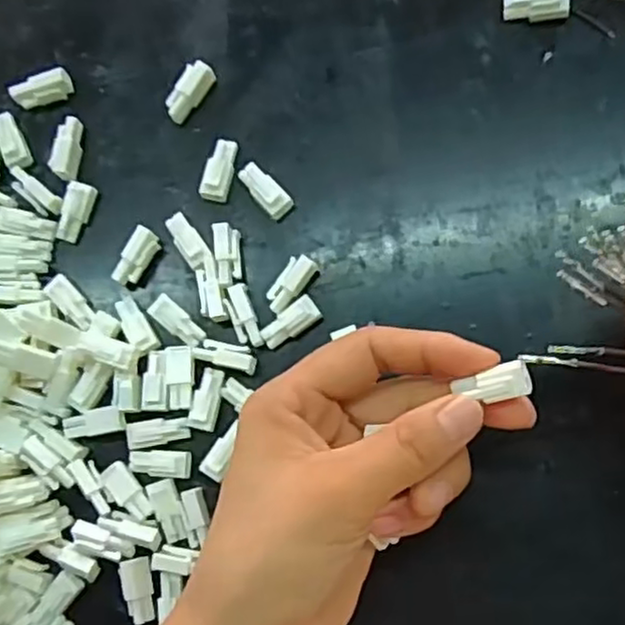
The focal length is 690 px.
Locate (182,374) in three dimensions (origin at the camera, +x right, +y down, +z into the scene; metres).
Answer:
(-0.052, 0.026, 0.276)

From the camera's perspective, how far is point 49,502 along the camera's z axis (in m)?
0.275

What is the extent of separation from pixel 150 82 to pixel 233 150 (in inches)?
2.03

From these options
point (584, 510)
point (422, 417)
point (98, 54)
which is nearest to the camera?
point (422, 417)

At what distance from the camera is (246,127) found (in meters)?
0.305

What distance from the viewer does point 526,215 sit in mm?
282

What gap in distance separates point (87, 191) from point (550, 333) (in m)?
0.199

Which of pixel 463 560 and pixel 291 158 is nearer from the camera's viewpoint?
pixel 463 560

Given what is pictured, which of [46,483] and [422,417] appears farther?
[46,483]

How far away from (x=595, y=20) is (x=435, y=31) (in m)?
0.063

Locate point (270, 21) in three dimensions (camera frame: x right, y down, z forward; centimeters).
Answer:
(-1.8, -12.3, 31.5)

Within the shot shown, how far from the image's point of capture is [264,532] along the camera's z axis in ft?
0.660

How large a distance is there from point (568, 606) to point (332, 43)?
0.247 meters

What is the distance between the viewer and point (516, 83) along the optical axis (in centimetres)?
29.4

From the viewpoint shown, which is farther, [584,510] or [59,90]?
[59,90]

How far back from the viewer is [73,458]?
27.4cm

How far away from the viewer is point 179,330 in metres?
0.283

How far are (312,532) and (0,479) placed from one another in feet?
0.474

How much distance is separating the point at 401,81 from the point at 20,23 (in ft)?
0.573

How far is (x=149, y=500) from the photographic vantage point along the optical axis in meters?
0.269

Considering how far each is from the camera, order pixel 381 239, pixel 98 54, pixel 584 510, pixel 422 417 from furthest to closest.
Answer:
1. pixel 98 54
2. pixel 381 239
3. pixel 584 510
4. pixel 422 417

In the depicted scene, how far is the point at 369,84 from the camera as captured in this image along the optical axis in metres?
0.303

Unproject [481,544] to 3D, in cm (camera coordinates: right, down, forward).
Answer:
(6.5, 9.0, 25.8)
